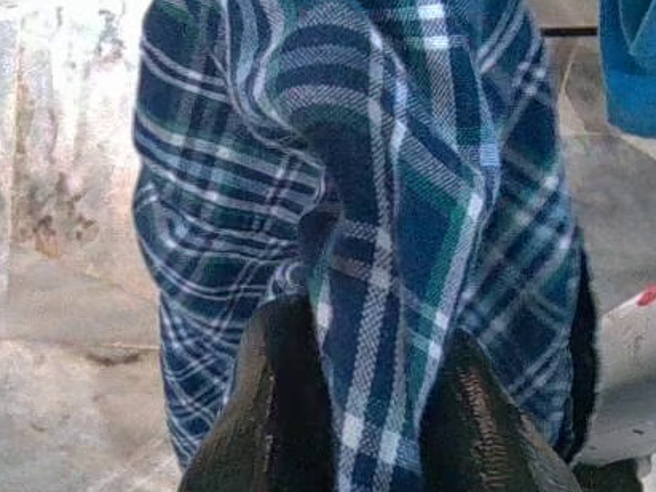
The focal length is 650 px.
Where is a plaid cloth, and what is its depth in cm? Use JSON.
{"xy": [343, 133], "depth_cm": 6.5}
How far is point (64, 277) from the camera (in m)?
0.987
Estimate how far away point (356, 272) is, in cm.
6.4
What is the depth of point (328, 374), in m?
0.065
